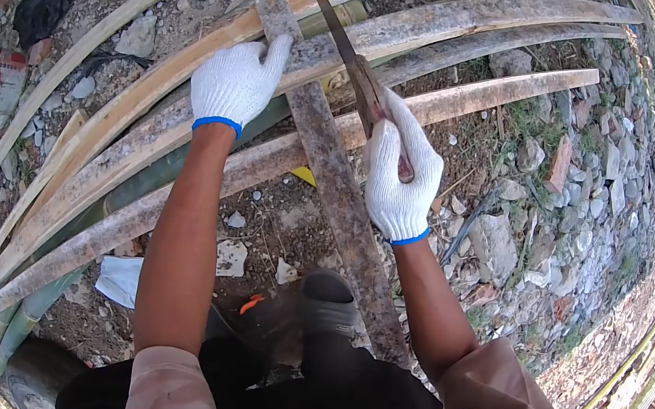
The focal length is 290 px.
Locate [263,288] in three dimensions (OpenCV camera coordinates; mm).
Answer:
(-125, 162, 528)

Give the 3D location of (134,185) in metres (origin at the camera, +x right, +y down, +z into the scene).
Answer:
(-0.288, -0.030, 0.358)

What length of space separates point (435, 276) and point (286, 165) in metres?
0.237

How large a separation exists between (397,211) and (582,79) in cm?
74.3

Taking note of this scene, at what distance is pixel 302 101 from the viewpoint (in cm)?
34.6

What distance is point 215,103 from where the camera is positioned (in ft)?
0.884

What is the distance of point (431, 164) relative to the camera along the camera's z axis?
26.1cm

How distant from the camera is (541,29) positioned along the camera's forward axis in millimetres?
445

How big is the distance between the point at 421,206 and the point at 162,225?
253mm

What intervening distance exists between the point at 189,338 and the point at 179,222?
0.107m

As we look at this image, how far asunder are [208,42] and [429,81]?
40.5 centimetres

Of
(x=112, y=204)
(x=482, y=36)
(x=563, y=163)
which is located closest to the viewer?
(x=112, y=204)

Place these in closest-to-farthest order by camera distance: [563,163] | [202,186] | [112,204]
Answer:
[202,186] < [112,204] < [563,163]

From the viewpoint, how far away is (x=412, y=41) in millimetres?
323

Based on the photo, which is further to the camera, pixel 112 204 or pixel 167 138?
pixel 112 204

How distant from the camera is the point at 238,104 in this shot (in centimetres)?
27.6

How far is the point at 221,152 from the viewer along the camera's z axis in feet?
0.885

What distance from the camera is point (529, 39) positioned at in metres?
0.449

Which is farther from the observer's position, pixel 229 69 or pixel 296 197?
pixel 296 197

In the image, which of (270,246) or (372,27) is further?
(270,246)

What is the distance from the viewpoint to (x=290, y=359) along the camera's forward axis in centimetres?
54.9

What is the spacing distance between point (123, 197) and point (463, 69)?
670 millimetres

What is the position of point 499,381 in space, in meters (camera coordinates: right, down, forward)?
(0.191, 0.196, 0.230)
